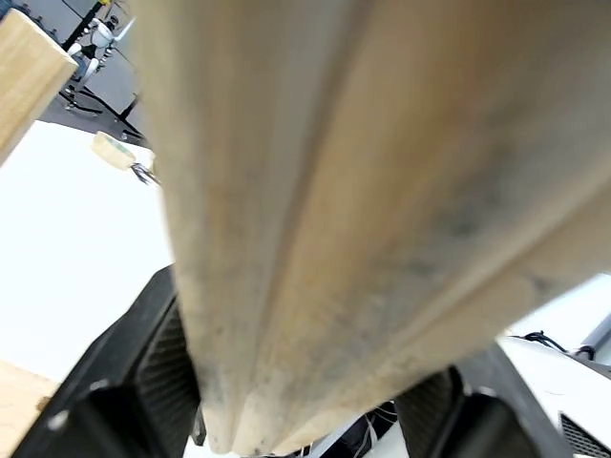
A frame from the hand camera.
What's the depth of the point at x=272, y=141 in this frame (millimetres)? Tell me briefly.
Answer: Looks like 56 mm.
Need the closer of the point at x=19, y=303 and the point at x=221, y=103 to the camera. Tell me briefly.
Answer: The point at x=221, y=103 is the nearer one.
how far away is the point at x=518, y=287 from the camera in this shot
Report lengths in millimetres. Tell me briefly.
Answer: Somewhere near 62 mm.
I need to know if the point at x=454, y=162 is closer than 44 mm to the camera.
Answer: no
